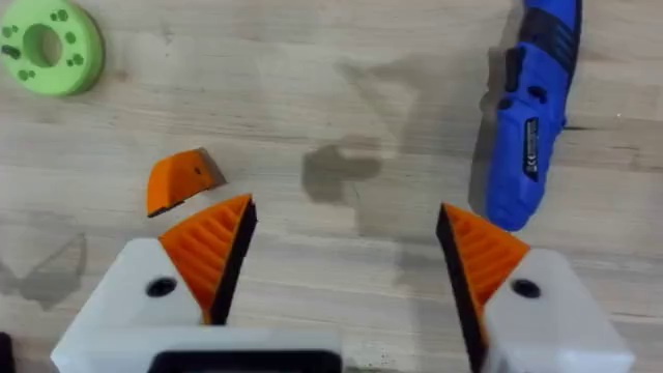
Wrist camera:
**What distance separates point (36, 199) from the blue screwdriver seen at (528, 124), in centimeters? A rough figure will do.**
48 cm

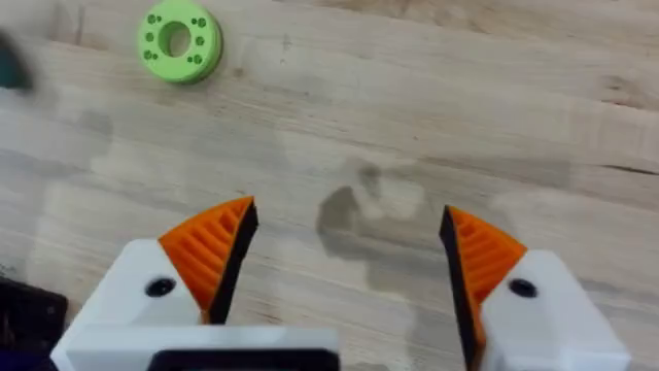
**What distance separates the bright green holed disc seen at (177, 42) from point (309, 90), in centimeters? A rough figure will do.**
16 cm

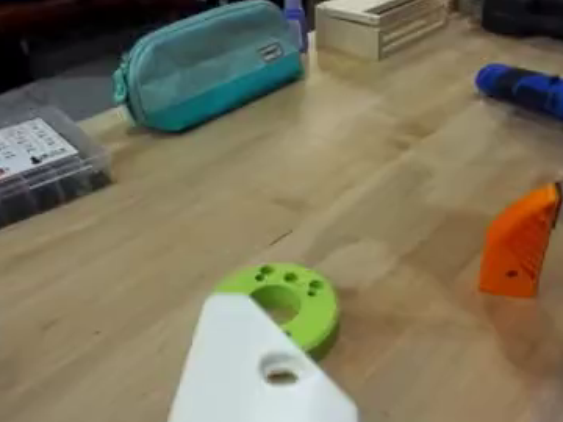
**What distance separates point (466, 383) from point (135, 57), in centimeters? A rough figure will do.**
45 cm

